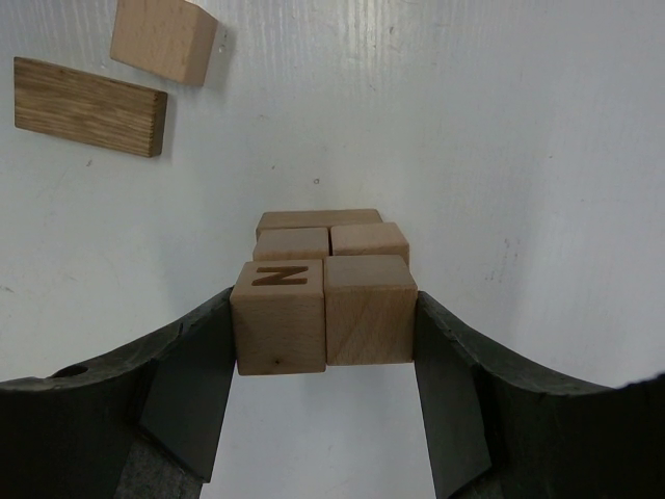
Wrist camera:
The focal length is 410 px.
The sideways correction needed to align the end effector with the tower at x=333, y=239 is 0.2 cm to the right.
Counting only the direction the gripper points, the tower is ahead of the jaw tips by 2.9 cm.
